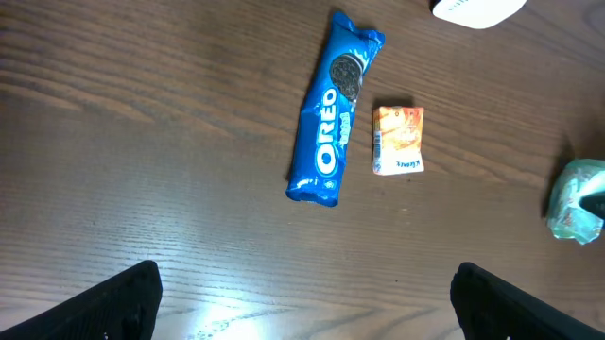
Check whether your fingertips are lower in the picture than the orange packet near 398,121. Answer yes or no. Yes.
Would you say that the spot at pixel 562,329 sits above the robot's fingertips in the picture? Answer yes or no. No.
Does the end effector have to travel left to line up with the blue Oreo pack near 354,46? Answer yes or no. no
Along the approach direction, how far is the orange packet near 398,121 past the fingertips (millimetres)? 250 millimetres ahead.
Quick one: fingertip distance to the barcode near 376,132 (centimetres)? It's 26.6 centimetres.
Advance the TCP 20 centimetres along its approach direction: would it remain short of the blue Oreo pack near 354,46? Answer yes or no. yes
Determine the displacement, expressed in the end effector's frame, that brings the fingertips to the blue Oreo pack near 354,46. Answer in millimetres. Go 49 millimetres to the right, 49 millimetres up and 263 millimetres forward.
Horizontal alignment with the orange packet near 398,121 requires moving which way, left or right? I'm going with right.
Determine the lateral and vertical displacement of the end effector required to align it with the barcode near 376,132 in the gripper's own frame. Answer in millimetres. In the tool frame, pointing the fingers straight at the barcode near 376,132 calls for a shift of 79 millimetres to the right and 39 millimetres down.
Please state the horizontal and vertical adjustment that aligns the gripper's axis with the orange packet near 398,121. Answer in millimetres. The sideways and vertical offset from the gripper's axis to the orange packet near 398,121 is 101 millimetres to the right and 25 millimetres down.
